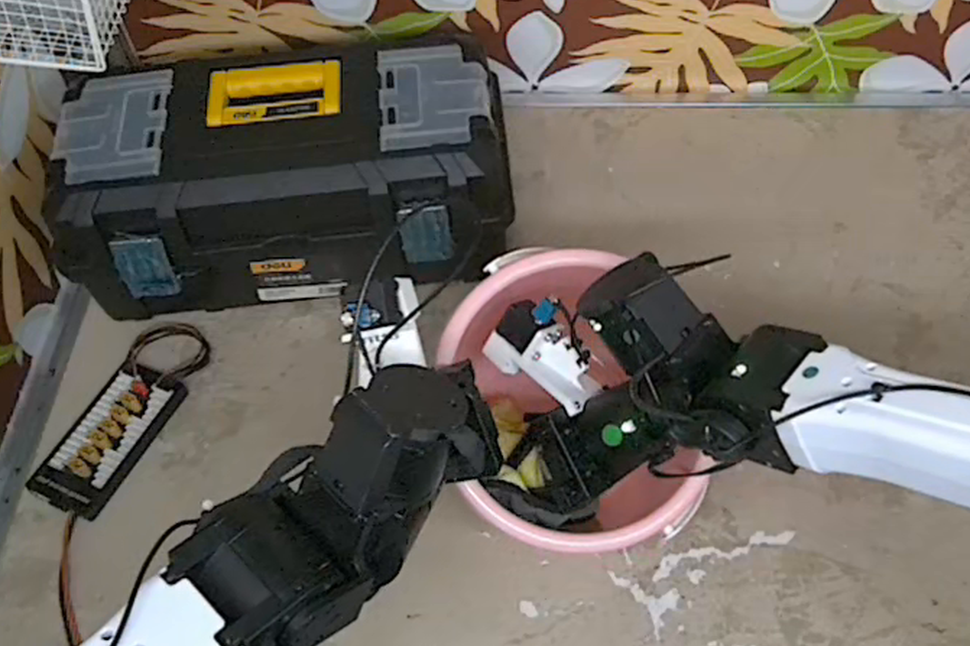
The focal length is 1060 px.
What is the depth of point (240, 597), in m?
0.524
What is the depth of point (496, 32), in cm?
119.9
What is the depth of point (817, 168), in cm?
117.7
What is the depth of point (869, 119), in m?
1.229
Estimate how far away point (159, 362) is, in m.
1.002
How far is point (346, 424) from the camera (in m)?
0.554
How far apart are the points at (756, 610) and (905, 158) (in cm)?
54.0
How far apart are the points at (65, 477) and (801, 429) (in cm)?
67.4
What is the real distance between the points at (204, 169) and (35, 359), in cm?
31.0
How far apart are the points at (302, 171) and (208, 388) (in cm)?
23.5
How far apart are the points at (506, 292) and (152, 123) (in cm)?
40.9
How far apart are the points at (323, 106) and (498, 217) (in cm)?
19.2
